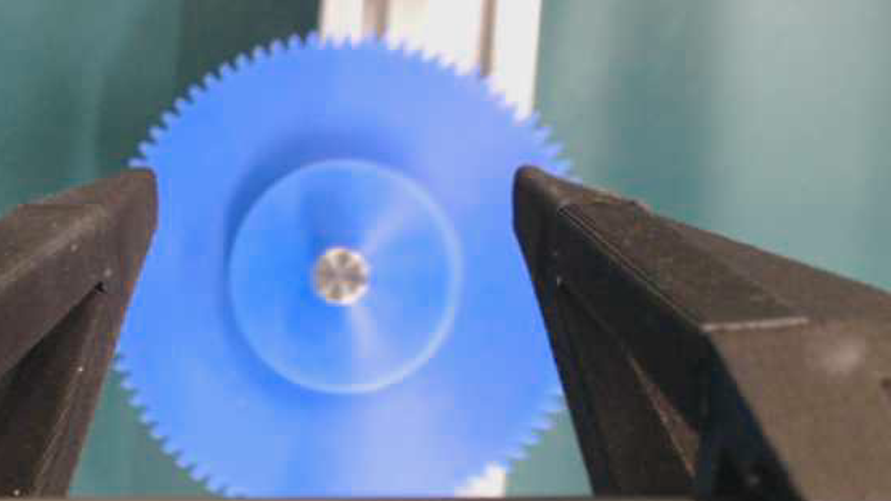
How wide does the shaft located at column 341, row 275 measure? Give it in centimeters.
1.1 centimeters.
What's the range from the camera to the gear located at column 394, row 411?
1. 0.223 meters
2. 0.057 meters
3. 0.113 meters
1.
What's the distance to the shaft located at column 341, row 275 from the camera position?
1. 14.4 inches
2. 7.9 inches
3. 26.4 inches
2.
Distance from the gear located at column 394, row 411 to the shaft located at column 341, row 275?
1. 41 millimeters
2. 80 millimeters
1.
